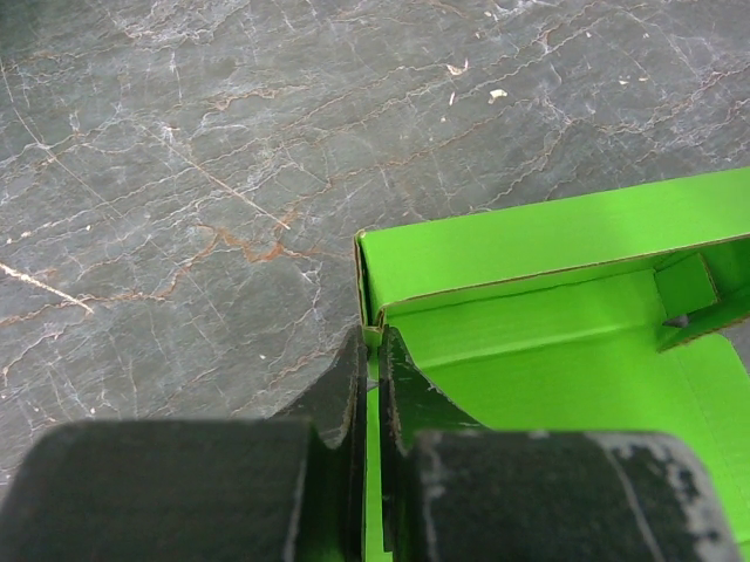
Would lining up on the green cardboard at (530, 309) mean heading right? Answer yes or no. yes
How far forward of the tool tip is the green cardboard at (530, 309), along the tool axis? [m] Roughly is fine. 0.03
